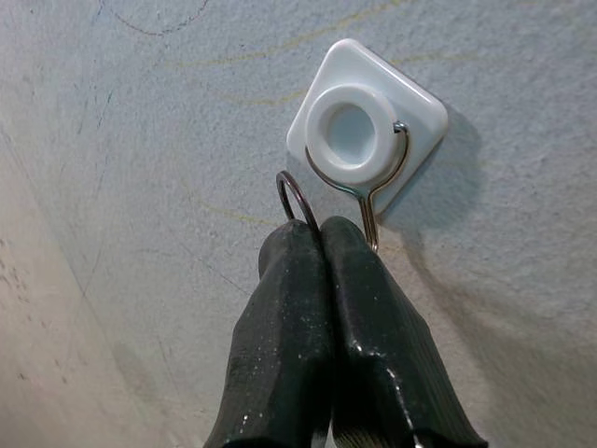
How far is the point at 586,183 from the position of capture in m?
0.090

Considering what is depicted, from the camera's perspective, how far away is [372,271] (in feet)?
0.243

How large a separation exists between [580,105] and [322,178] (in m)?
0.069

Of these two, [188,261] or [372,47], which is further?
[188,261]

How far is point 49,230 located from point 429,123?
310mm

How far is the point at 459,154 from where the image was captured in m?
0.104

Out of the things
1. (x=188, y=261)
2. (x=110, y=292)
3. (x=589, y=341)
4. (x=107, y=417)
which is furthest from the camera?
(x=107, y=417)

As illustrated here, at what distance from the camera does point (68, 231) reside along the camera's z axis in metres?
0.281

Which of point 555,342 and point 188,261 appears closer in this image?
point 555,342

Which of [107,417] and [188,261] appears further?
[107,417]

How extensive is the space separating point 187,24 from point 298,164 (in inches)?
2.90

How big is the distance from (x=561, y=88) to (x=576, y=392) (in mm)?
85

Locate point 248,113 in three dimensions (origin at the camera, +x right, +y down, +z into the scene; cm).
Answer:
(-1.9, -4.0, 14.4)

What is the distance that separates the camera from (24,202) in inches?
12.33

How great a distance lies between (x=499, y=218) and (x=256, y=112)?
9.0 centimetres

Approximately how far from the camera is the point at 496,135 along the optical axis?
97 mm

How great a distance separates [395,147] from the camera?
106 millimetres

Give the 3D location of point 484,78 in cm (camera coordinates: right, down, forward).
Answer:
(4.7, -3.5, 9.4)

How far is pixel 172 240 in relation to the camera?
7.99 inches

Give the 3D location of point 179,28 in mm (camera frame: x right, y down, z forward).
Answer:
(-48, -77, 152)

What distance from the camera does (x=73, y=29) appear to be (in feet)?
0.646

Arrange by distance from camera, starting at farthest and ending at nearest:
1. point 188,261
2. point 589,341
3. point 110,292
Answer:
1. point 110,292
2. point 188,261
3. point 589,341
